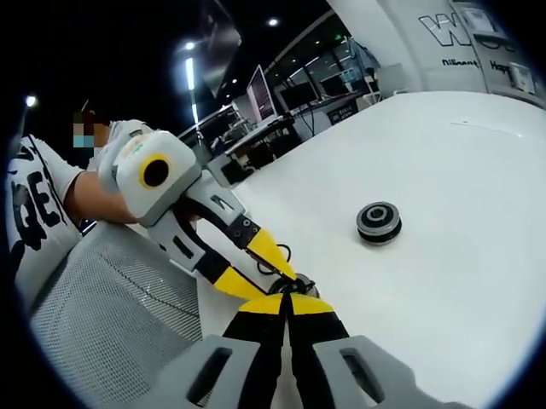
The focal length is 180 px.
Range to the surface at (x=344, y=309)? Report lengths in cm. 11.1cm.
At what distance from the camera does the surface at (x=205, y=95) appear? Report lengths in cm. 349.6cm.
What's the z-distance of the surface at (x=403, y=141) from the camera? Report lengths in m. 0.267m.
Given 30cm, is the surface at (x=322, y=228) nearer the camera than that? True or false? True.
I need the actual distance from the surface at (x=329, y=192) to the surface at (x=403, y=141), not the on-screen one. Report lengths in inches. 7.6in.
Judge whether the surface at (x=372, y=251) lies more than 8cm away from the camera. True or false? True.
